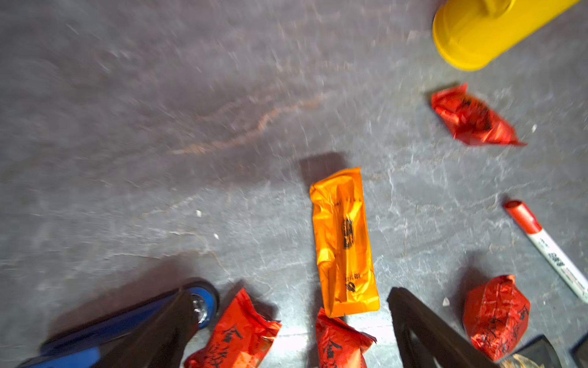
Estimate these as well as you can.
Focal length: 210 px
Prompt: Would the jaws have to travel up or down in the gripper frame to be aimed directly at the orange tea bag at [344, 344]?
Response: down

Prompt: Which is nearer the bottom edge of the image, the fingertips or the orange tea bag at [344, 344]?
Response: the orange tea bag at [344, 344]

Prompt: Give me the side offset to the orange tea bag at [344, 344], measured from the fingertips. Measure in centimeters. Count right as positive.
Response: 4.6

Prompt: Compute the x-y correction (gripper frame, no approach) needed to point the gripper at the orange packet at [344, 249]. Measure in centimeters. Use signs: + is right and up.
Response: 5.1, -5.8

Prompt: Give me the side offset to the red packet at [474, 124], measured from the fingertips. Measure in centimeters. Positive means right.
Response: 19.7

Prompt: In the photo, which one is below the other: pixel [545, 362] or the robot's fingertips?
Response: pixel [545, 362]

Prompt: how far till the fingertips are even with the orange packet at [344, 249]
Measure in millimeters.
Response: 90

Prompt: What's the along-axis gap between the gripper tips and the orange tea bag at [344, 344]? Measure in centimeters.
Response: 3.9

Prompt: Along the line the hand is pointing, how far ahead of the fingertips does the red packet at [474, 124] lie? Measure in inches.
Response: 6.4

